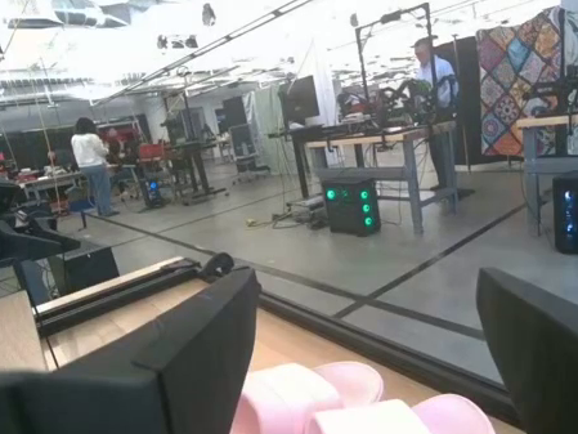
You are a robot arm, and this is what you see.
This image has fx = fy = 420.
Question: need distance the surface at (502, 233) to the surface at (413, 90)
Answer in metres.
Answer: about 1.35 meters

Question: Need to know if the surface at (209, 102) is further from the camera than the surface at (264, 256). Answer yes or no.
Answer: yes

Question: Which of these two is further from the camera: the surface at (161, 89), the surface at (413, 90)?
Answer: the surface at (161, 89)

